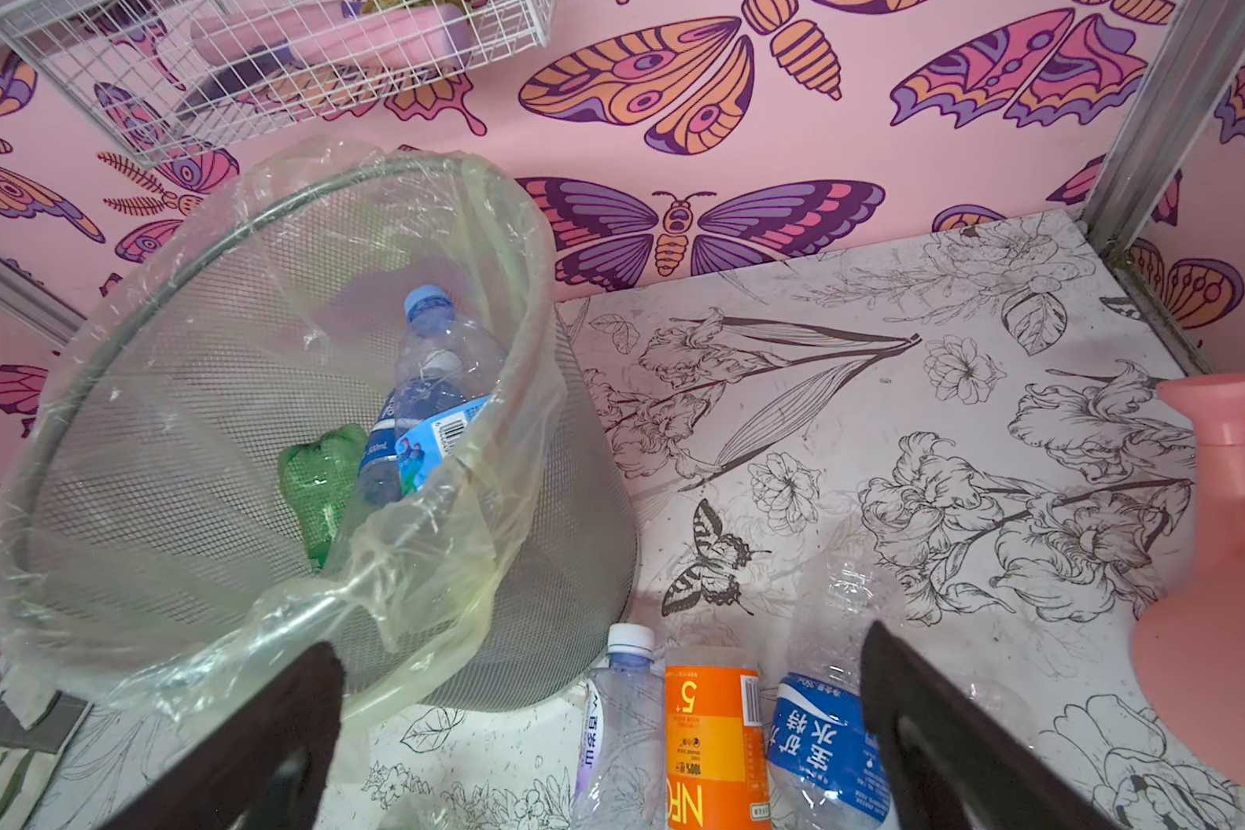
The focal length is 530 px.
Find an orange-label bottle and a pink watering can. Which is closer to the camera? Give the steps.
Orange-label bottle: pixel (716, 745), depth: about 29.9 cm
Pink watering can: pixel (1209, 680), depth: about 26.1 cm
Comparison: 26.1 < 29.9
Answer: pink watering can
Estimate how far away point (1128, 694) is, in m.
0.308
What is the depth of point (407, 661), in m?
0.199
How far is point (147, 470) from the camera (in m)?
0.286
